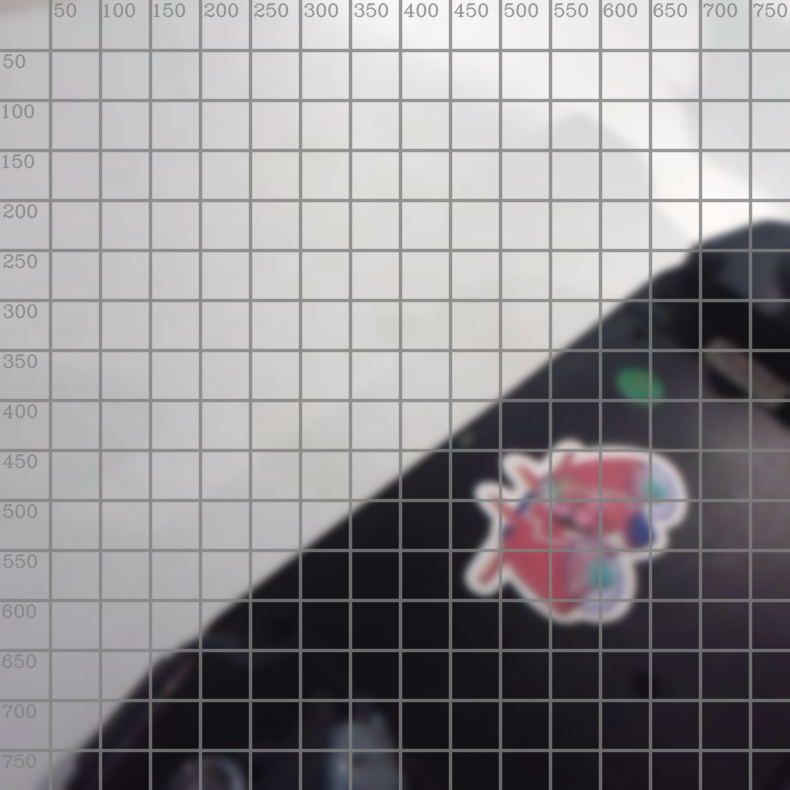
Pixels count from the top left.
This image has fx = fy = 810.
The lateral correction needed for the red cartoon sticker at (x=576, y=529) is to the right.
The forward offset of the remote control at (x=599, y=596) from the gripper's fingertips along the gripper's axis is two inches.
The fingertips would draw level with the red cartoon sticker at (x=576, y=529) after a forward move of two inches.
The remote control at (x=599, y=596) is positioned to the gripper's right.
